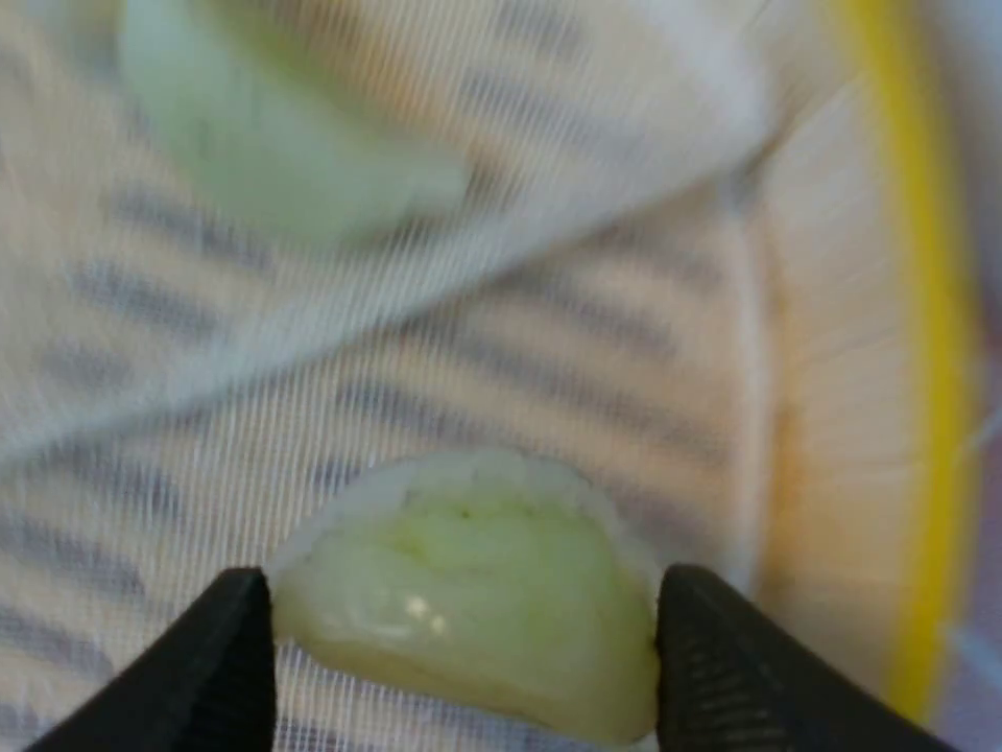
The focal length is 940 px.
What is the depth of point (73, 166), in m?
0.173
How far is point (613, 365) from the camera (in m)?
0.175
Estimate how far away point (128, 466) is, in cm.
16.8
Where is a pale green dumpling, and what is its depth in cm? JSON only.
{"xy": [475, 586], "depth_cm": 10.7}
